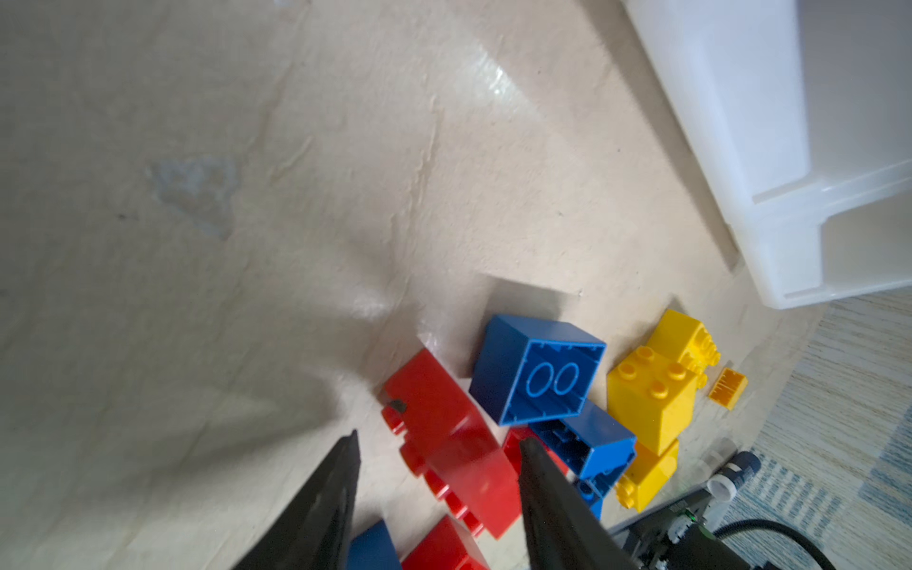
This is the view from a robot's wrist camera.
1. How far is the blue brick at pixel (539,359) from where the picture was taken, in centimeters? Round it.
12 cm
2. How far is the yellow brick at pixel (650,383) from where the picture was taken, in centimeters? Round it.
17 cm
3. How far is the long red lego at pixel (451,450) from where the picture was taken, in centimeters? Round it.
10 cm
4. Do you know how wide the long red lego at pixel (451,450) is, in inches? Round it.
1 in
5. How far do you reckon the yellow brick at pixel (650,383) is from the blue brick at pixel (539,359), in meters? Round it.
0.10 m
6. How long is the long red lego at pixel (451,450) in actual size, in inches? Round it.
3 in
